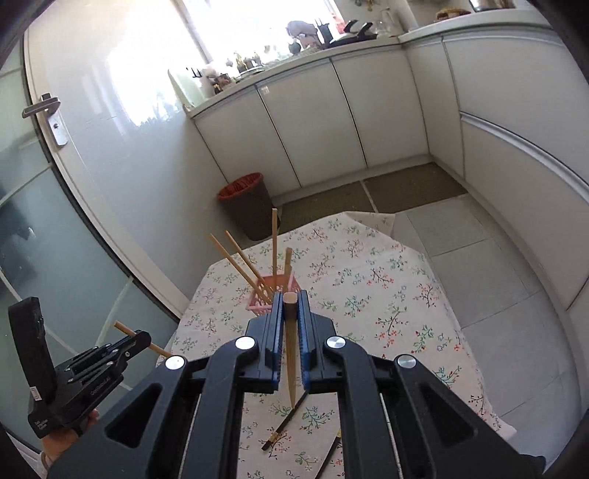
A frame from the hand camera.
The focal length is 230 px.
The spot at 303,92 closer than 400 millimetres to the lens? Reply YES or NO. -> NO
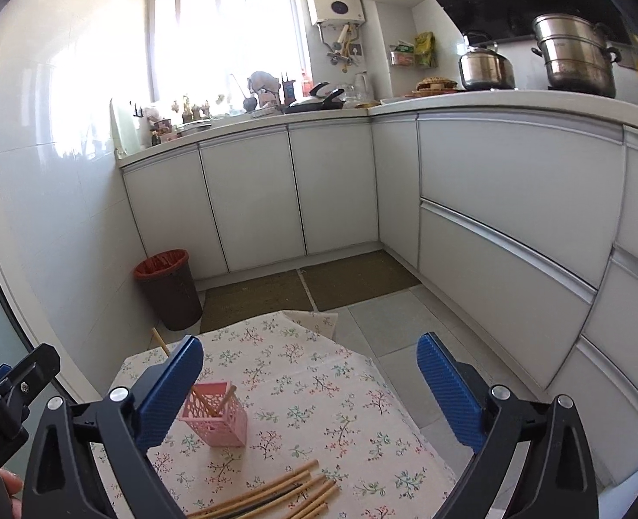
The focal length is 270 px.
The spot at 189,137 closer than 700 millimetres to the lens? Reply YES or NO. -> NO
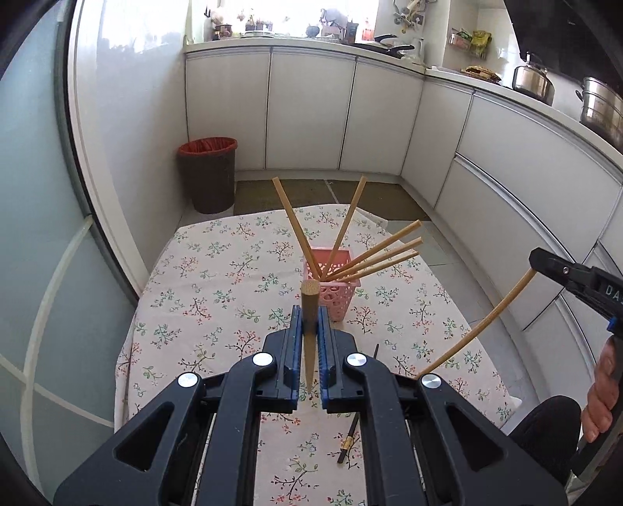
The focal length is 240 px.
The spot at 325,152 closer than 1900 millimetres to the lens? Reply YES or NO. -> YES
